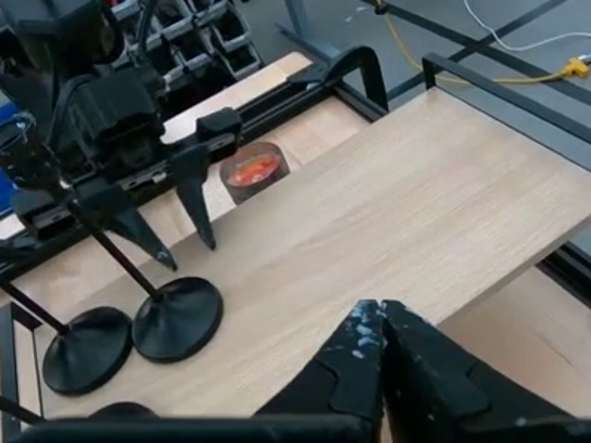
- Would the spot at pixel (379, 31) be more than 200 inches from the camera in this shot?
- Nope.
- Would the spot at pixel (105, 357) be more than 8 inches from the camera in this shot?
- Yep.
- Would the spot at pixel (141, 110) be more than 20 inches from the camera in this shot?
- Nope.
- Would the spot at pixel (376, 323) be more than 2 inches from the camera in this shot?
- Yep.
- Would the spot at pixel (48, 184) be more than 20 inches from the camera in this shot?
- Nope.
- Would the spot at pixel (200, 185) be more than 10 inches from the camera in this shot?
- Yep.
